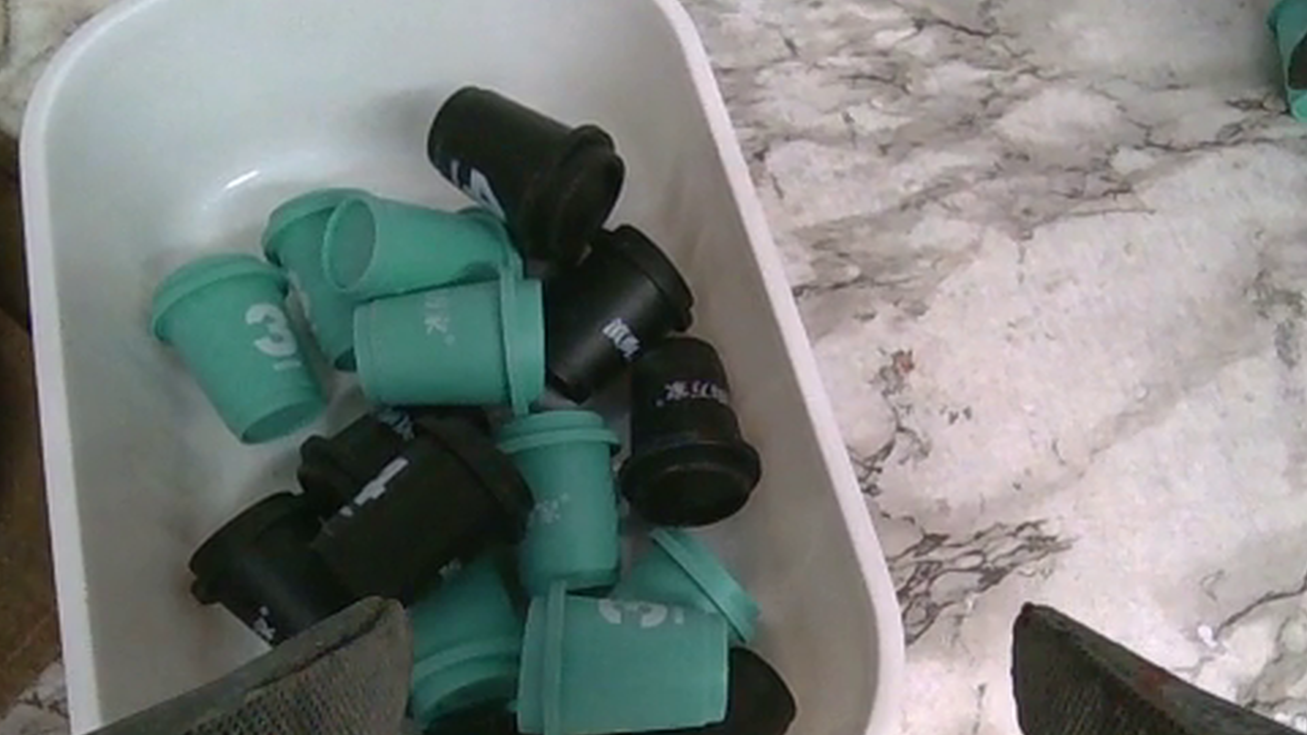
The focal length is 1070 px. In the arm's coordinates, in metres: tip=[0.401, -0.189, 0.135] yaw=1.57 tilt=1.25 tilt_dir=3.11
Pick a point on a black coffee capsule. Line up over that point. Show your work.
Black coffee capsule: pixel (692, 472)
Where the gripper would land: (653, 719)
Error right in the picture ≈ 0.009 m
Error up in the picture ≈ 0.062 m
Picture right, in the arm's axes = (cos(yaw), sin(yaw)) = (cos(1.57), sin(1.57)) = (0.001, 1.000)
Picture up, in the arm's axes = (-sin(yaw), cos(yaw)) = (-1.000, 0.001)
Move = error right × picture right + error up × picture up = 0.009 × (0.001, 1.000) + 0.062 × (-1.000, 0.001) = (-0.062, 0.009) m
New position = tip + move = (0.401, -0.189) + (-0.062, 0.009) = (0.339, -0.180) m
Distance to move = √((-0.062)² + 0.009²) = 0.063 m
Already lined up (within 0.02 m)? 0.063 ≥ 0.02, so no
